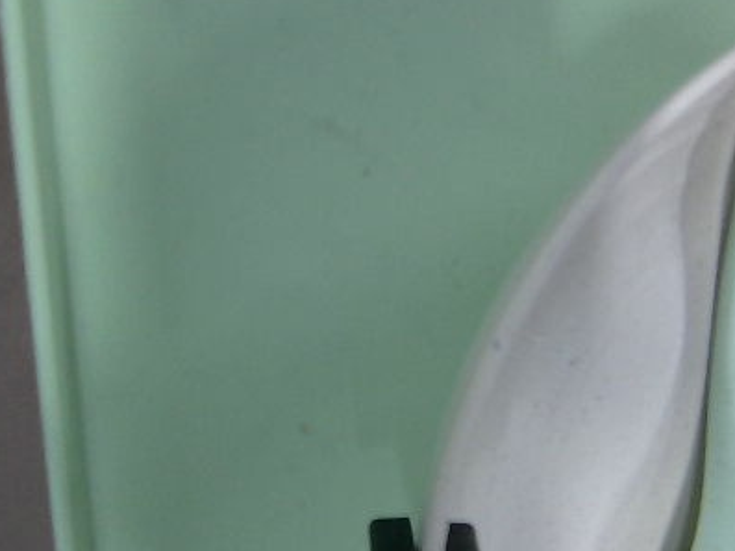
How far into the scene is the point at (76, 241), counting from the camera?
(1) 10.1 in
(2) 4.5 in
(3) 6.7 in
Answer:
3
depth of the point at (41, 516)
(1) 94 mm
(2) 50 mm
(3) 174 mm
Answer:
3
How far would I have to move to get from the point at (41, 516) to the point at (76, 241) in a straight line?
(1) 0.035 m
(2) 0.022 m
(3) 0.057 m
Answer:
3
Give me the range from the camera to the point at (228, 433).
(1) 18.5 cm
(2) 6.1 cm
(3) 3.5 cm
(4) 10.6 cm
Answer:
1
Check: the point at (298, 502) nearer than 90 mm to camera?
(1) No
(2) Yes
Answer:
1
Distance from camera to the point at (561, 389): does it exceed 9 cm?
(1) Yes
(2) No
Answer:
1
